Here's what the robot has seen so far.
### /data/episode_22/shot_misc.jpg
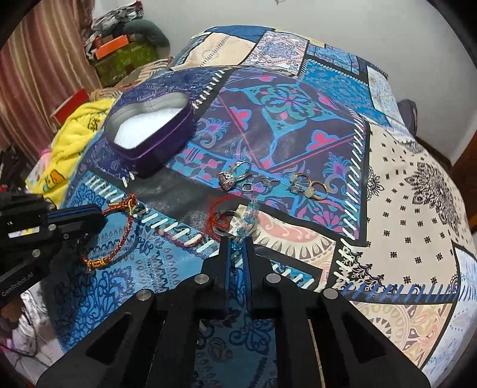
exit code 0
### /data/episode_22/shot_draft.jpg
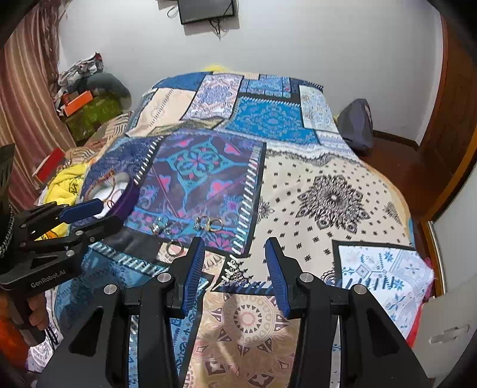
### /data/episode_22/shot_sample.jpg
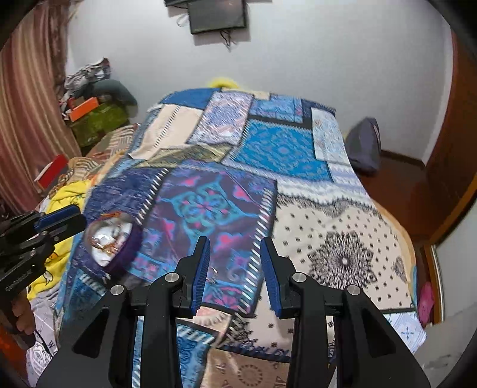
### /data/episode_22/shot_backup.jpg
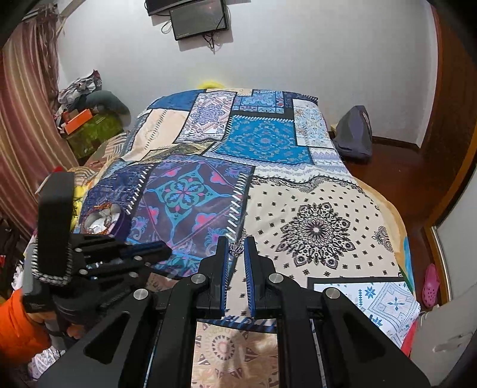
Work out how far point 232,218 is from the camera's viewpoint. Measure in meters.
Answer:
Its depth is about 0.269 metres.
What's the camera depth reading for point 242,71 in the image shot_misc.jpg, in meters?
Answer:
Its depth is about 0.232 metres.
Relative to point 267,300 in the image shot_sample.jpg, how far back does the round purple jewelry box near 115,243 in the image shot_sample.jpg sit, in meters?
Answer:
0.036 metres farther.
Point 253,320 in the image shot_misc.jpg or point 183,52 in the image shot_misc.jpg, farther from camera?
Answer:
Point 183,52 in the image shot_misc.jpg is more distant.
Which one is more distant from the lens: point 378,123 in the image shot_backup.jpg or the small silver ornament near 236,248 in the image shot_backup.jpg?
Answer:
Point 378,123 in the image shot_backup.jpg, I'd say.
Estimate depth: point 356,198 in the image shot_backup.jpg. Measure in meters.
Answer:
Approximately 0.241 metres.
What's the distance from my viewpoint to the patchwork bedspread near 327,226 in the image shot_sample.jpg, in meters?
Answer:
Estimated at 0.239 metres.
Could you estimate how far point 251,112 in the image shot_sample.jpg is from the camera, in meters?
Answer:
It's about 0.604 metres away.
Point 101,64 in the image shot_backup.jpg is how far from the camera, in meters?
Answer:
It's about 1.072 metres away.
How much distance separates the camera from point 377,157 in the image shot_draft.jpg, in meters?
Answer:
Looks like 1.121 metres.
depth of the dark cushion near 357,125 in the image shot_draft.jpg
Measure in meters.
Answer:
Roughly 1.054 metres.
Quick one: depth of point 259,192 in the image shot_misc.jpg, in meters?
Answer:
0.153 metres from the camera.
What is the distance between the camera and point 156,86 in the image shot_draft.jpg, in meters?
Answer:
About 0.637 metres.
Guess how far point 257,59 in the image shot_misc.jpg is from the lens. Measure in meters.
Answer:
That's 0.440 metres.
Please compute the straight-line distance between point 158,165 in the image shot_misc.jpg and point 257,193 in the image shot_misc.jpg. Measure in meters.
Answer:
Best guess: 0.092 metres.
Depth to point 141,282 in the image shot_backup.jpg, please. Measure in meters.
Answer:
Around 0.138 metres.
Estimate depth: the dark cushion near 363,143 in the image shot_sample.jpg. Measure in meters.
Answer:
1.060 metres.
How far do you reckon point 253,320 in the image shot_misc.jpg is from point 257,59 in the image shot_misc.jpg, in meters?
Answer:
It's about 0.605 metres.
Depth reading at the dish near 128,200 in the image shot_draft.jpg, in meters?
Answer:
It's about 0.249 metres away.
